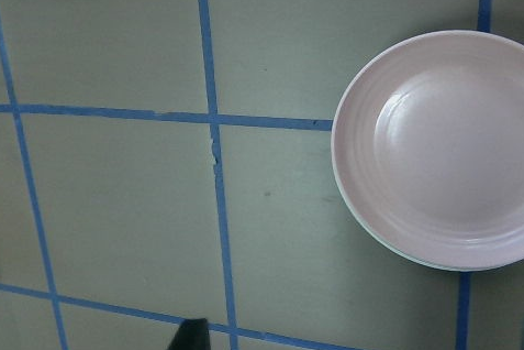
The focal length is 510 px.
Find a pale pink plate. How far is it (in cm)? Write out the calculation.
Position in the image: (465, 151)
Endpoints: (464, 31), (464, 269)
Apparent span = 269 − 31 = 238 px
Real span ≈ 20.0 cm
Distance = focal length × real span ÷ apparent span = 510 × 20.0 ÷ 238 = 42.9 cm
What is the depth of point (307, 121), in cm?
46.5
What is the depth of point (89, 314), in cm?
61.7
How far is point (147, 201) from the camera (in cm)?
54.1
